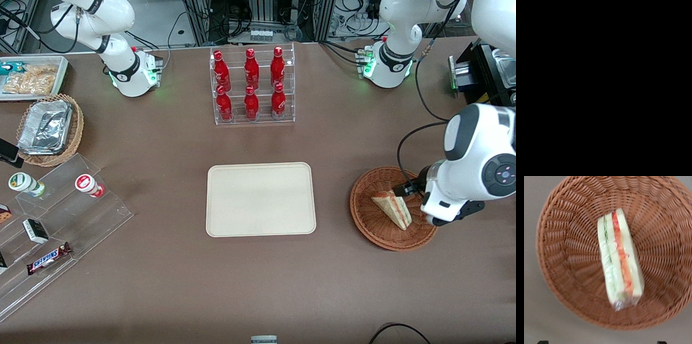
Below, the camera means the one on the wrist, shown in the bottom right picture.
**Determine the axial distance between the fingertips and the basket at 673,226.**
17.4 centimetres

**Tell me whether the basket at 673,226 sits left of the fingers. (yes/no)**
No

